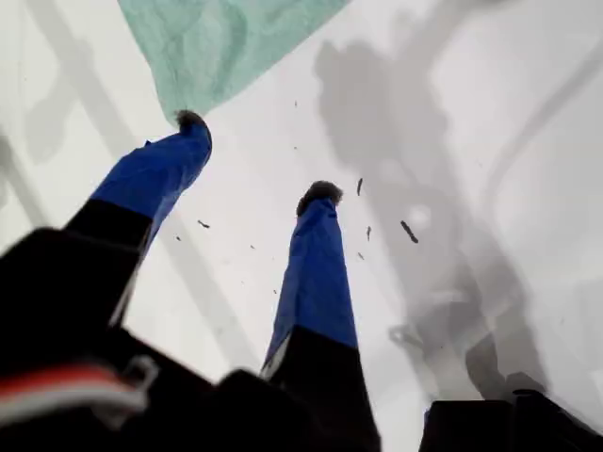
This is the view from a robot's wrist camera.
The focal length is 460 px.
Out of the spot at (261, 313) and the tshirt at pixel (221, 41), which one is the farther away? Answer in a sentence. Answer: Of the spot at (261, 313) and the tshirt at pixel (221, 41), the one sitting further away is the spot at (261, 313).
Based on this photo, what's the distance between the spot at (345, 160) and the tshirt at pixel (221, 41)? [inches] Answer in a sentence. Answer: Taking depth into account, the spot at (345, 160) and the tshirt at pixel (221, 41) are 4.3 in apart.
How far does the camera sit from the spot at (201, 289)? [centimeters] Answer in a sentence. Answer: The spot at (201, 289) sits 36.5 cm from the camera.
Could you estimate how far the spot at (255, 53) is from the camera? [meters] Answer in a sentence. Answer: The camera sees the spot at (255, 53) at a depth of 0.284 m.
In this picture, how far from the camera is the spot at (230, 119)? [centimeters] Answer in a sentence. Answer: The spot at (230, 119) has a depth from the camera of 30.7 cm.
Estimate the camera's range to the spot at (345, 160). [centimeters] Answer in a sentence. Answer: The z-distance from the camera to the spot at (345, 160) is 28.0 cm.
